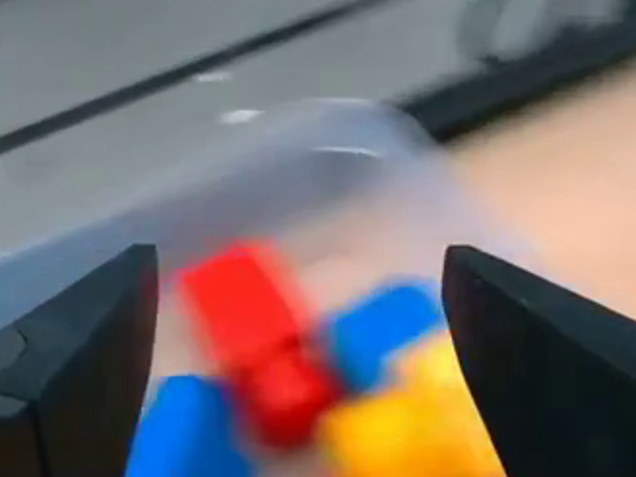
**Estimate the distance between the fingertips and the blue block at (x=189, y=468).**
about 0.065 meters

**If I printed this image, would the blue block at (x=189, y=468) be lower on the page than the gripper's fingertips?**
yes

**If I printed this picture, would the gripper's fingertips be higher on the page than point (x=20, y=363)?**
yes

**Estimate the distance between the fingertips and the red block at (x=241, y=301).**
about 0.076 meters

